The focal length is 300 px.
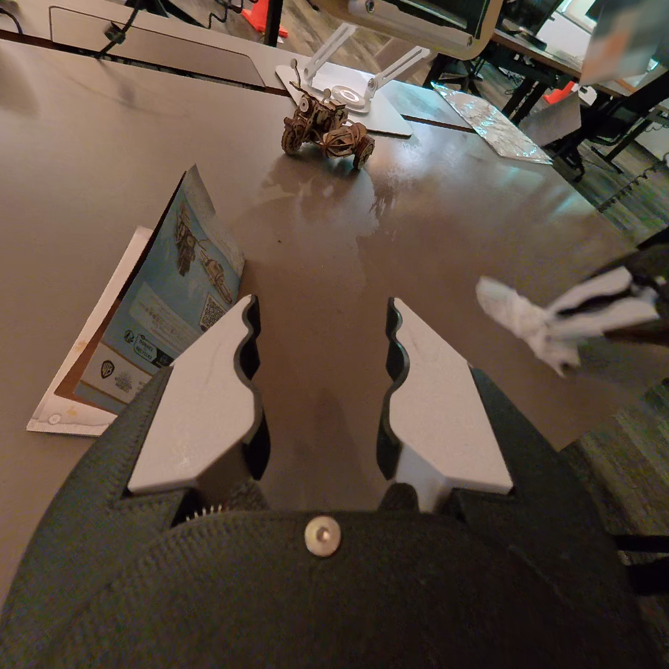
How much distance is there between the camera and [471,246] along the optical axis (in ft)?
1.380

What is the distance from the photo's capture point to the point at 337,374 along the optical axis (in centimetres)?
24.7

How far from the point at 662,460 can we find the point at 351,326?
6.483 ft

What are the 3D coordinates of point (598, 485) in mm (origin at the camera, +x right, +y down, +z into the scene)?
(1041, 594, 1224)

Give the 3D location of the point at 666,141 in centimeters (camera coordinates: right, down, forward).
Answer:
(441.3, -257.0, 407.6)

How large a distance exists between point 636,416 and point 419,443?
212.0 centimetres

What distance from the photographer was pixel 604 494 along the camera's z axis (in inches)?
47.71

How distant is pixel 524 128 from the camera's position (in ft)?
9.285

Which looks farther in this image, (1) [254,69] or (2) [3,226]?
(1) [254,69]

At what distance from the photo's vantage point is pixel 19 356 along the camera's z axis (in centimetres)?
17.7

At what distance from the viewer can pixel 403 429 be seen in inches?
2.90

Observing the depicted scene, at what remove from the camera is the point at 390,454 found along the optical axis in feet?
0.245

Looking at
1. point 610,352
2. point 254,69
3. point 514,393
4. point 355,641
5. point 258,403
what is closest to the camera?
point 355,641

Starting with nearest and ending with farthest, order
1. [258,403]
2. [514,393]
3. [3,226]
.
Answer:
[258,403]
[3,226]
[514,393]

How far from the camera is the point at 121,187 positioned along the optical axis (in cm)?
26.6

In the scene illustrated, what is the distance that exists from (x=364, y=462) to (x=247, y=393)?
0.162 m

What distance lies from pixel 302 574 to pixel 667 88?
14.107 ft

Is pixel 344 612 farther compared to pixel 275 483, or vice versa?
pixel 275 483

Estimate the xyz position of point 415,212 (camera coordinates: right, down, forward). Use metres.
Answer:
(0.112, -0.170, 0.418)

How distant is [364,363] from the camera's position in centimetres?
26.2

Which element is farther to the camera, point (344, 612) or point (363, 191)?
point (363, 191)

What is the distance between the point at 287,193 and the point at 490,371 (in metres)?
0.293

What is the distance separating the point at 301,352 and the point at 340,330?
45 millimetres
